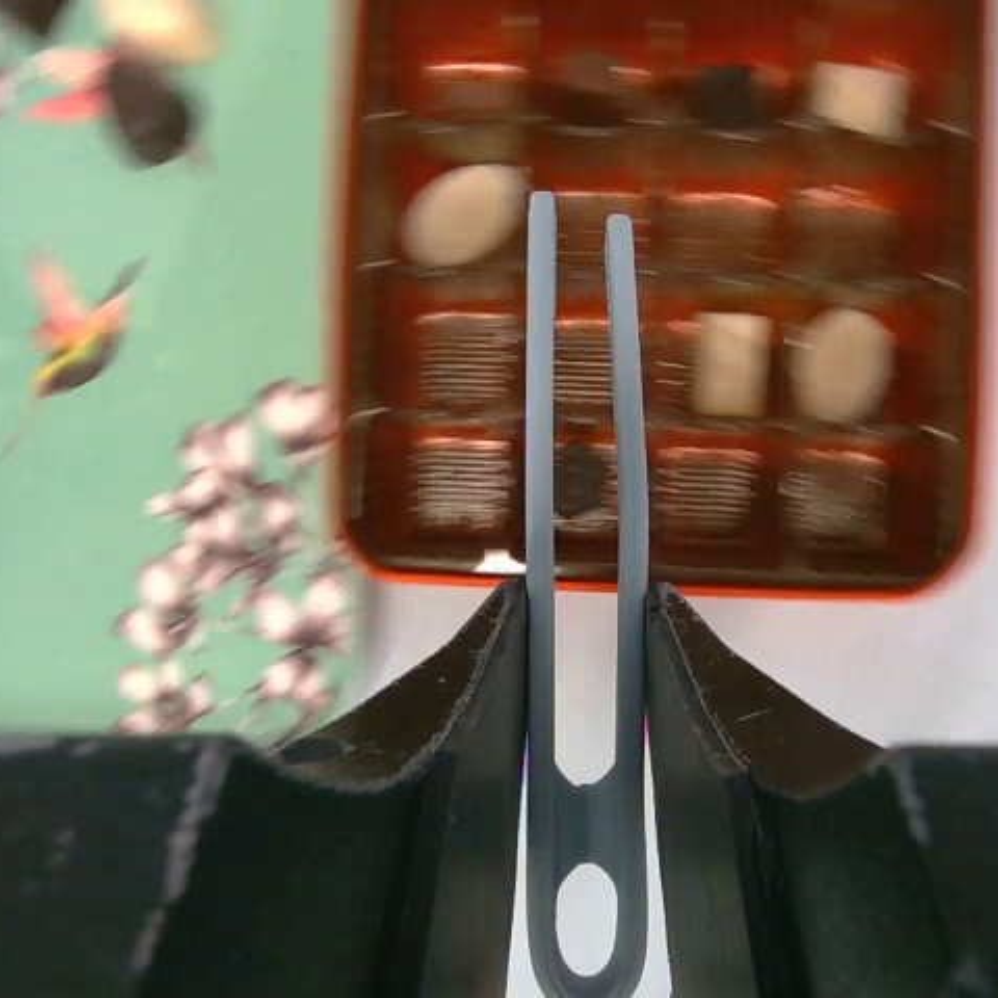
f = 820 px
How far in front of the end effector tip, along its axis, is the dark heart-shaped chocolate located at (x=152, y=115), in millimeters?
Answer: The dark heart-shaped chocolate located at (x=152, y=115): 189 mm.
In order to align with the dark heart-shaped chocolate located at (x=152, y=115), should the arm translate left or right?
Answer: Going by the photo, left.
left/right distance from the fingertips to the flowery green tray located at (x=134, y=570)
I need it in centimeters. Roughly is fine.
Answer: 16 cm left, more or less.
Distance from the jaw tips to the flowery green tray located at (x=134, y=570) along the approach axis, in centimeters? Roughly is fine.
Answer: Around 8 cm forward.
